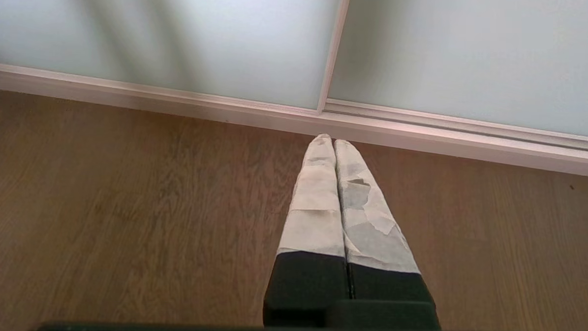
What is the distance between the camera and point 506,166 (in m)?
0.869

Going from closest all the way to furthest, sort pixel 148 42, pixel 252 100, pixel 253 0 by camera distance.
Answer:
pixel 253 0, pixel 148 42, pixel 252 100

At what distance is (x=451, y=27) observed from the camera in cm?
51.4

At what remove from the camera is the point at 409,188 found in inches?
32.14

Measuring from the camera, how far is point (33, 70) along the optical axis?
795mm

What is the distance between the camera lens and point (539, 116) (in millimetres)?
702

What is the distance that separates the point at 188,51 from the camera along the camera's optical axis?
0.663 m

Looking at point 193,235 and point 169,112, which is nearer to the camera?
point 193,235

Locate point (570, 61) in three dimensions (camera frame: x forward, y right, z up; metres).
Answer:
(0.559, 0.503, 0.189)

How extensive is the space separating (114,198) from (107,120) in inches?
8.71

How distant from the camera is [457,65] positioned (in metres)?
0.582

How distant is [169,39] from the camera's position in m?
0.635

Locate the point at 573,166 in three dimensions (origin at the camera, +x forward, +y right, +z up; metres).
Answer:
(0.844, 0.769, -0.003)

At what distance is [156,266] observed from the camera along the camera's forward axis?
0.689m

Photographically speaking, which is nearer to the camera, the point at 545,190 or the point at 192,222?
the point at 192,222

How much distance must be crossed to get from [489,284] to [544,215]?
0.267m

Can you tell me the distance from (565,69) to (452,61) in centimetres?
21.3

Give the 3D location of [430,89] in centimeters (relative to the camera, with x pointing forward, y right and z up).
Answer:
(65.3, 28.5, 15.8)

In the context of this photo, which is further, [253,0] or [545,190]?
[545,190]

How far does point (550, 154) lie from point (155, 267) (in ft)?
3.304

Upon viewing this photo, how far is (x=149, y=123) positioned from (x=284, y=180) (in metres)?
0.382

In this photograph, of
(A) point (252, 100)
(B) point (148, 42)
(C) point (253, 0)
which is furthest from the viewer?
(A) point (252, 100)

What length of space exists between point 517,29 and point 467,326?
1.901 feet
